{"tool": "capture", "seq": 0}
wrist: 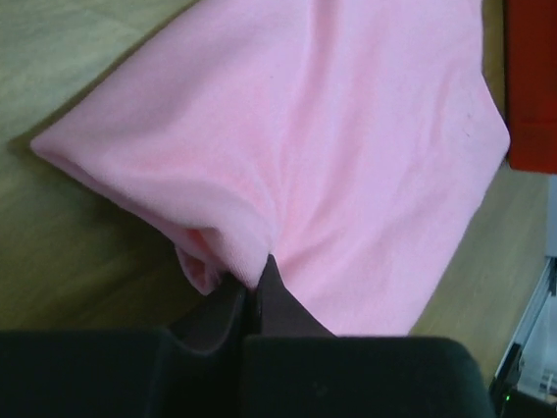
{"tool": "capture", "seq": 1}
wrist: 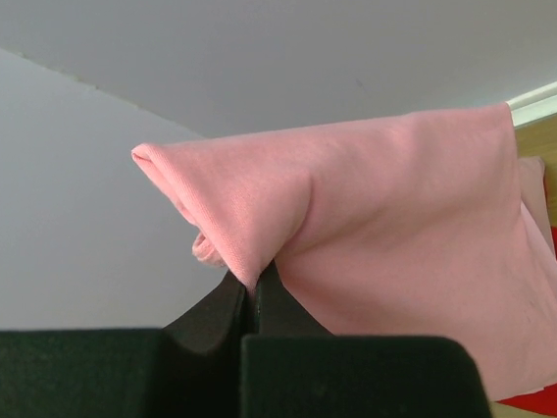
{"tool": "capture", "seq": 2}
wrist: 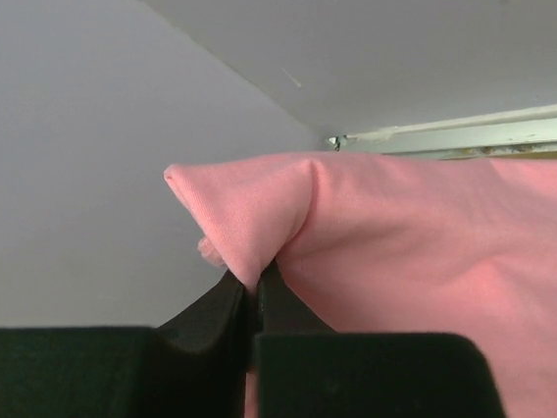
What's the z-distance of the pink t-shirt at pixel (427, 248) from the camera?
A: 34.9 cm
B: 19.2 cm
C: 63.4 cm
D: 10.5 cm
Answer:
B
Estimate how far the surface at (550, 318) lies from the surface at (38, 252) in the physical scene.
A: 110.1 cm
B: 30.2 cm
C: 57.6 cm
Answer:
B
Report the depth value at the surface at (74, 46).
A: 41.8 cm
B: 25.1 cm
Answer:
B
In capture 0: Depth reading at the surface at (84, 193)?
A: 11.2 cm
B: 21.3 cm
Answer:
A
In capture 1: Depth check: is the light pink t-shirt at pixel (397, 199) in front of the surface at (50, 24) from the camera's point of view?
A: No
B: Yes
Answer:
B
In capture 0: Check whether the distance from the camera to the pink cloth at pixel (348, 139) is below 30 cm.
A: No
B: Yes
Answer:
B
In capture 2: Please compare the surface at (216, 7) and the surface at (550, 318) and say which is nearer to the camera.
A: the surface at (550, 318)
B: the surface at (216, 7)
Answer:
A
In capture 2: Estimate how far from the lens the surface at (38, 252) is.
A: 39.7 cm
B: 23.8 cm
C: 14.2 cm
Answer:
B
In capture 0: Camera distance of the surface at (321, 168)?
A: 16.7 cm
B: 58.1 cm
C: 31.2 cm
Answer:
A
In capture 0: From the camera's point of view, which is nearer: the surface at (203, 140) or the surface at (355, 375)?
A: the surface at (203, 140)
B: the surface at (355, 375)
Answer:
B
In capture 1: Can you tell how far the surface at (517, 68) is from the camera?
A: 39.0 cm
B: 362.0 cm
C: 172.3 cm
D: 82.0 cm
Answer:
A
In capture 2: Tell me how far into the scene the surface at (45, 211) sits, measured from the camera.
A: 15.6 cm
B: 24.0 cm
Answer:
B
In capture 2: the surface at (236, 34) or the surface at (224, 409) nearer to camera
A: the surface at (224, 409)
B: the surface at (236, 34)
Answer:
A
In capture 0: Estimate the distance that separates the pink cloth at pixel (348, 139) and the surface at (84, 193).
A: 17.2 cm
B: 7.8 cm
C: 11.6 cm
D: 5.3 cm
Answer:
C
